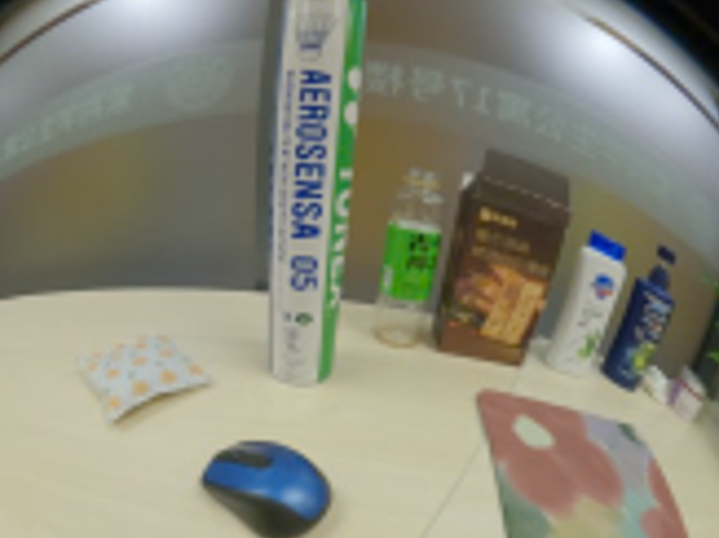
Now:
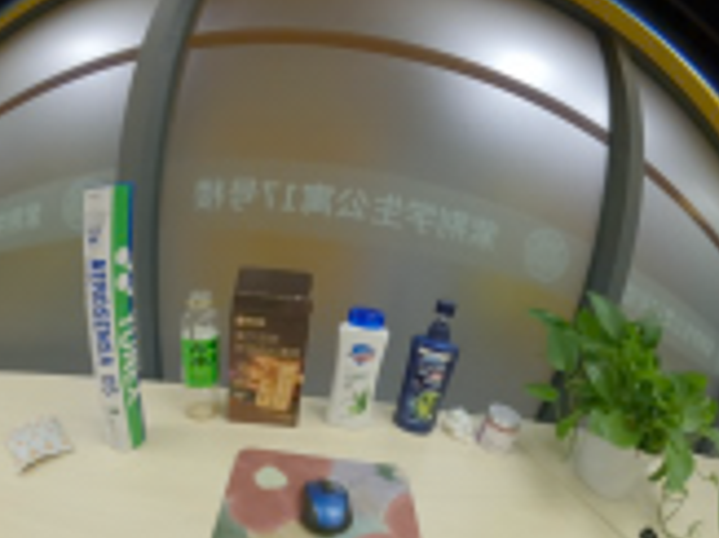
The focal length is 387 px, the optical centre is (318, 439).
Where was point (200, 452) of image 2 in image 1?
[423, 391]
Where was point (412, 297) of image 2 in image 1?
hidden
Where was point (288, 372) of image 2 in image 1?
[531, 295]
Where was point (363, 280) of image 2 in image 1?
hidden
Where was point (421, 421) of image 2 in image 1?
[633, 375]
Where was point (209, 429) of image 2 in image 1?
[416, 361]
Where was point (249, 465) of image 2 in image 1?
[500, 414]
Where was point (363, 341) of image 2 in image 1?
[607, 273]
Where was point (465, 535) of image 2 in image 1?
[700, 511]
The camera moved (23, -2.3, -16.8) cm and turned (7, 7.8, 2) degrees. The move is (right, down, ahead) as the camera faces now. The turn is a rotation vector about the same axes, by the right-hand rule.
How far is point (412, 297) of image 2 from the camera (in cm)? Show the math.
In image 1: hidden, so can't triangulate
Depth by eye: about 72.4 cm
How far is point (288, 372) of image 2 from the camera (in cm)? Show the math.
In image 1: (531, 295)
Lens distortion: too large to triangulate
Depth by eye: about 58.6 cm
